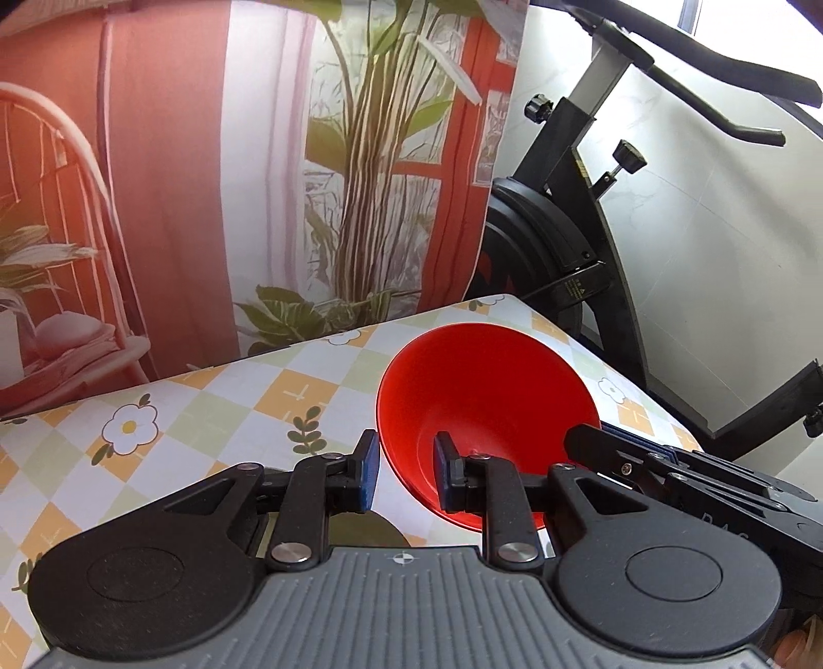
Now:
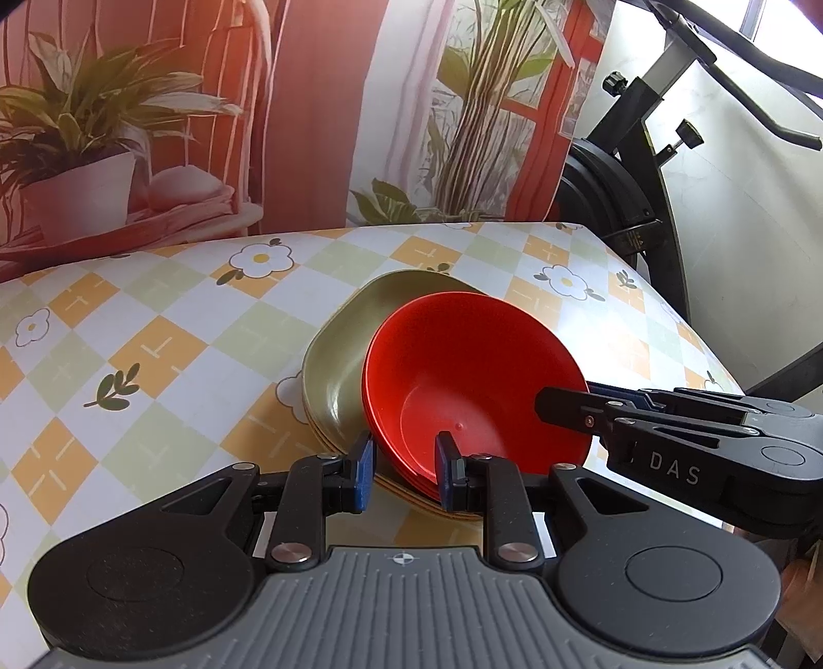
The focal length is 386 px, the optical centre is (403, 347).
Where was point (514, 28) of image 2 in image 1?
[394, 75]
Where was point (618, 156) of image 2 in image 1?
[549, 192]
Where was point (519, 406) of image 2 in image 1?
hidden
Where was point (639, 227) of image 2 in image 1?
[579, 273]
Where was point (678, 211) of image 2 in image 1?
[625, 240]
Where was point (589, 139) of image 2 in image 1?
[515, 178]
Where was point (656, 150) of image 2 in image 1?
[592, 180]
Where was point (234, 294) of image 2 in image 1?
[106, 476]
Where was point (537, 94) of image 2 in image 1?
[438, 147]
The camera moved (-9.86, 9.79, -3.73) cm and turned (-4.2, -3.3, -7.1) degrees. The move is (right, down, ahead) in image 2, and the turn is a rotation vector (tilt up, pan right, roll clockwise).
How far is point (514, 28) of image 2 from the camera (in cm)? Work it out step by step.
Same point in image 1: (394, 75)
Lens distortion: too large to triangulate
Depth: about 35.6 cm
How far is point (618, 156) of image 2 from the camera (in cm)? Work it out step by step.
Same point in image 1: (549, 192)
Lens distortion: too large to triangulate
Depth: about 59.8 cm
